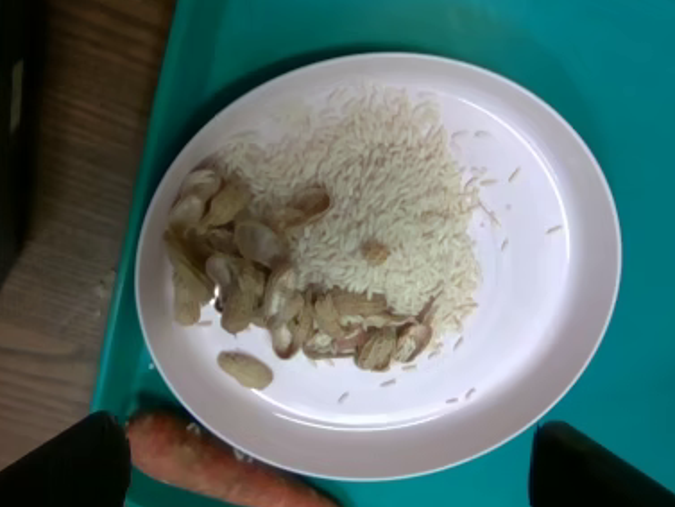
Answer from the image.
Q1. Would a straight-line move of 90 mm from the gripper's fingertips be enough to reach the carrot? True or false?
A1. False.

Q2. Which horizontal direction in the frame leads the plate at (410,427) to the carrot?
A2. Left.

